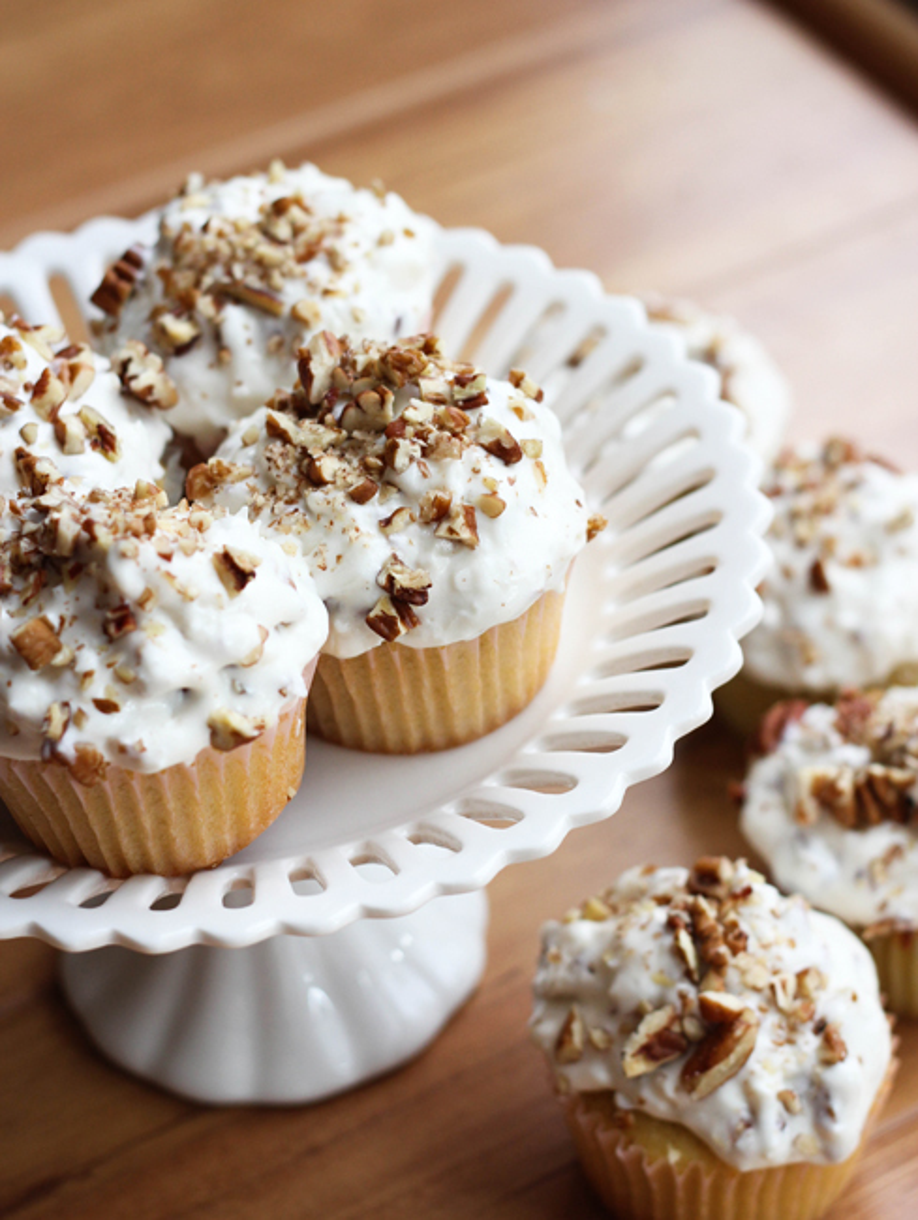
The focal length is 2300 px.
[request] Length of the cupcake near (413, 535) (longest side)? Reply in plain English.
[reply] Maybe 7.5 cm.
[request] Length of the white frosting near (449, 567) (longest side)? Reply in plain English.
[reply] Maybe 7.0 cm.
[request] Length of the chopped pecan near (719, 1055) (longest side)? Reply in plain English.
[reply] Maybe 1.9 cm.
